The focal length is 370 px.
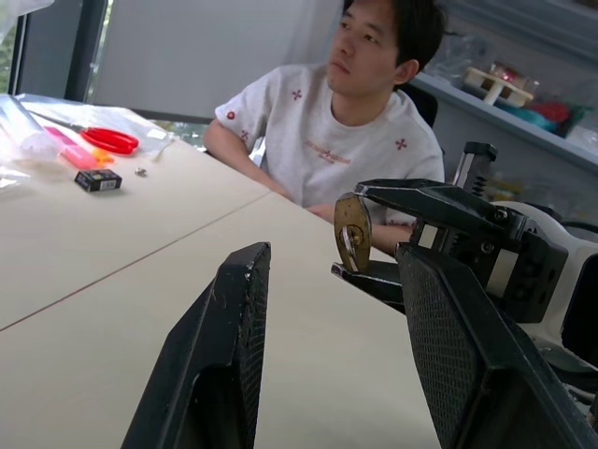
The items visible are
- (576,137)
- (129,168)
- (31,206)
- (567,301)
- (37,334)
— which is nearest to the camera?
(567,301)

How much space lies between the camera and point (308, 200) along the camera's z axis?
91.0 cm

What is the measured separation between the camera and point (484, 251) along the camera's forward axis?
0.475 ft

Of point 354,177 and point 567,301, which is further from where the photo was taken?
point 354,177

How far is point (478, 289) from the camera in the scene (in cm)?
7.1

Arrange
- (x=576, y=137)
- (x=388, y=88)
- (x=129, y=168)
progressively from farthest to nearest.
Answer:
(x=576, y=137)
(x=388, y=88)
(x=129, y=168)

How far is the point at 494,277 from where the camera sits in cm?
14.6

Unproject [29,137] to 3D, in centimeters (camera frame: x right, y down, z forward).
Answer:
(-31.8, -10.6, 43.1)

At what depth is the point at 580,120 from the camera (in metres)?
1.326

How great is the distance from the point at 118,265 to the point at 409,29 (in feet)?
2.262

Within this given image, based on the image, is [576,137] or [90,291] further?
[576,137]

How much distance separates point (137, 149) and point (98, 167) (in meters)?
0.136

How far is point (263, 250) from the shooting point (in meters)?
0.094

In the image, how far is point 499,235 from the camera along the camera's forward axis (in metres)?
0.142

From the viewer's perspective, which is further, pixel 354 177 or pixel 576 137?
pixel 576 137

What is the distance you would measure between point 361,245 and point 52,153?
46.3 cm

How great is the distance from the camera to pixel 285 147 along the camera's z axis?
901 millimetres

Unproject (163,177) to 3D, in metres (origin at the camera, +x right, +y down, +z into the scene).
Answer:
(-0.209, -0.078, 0.574)

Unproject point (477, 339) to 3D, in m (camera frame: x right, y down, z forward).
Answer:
(0.030, 0.019, 0.062)

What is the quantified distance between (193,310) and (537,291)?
0.436 ft

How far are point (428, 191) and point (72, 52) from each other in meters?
1.125

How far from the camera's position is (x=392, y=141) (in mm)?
846

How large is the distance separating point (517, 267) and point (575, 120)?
5.170ft
